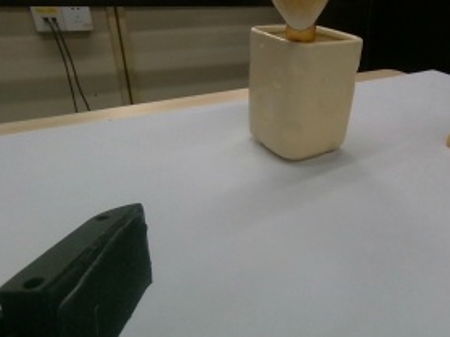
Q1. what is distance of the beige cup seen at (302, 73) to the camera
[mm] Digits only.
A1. 283

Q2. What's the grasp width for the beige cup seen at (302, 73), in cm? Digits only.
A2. 9.5

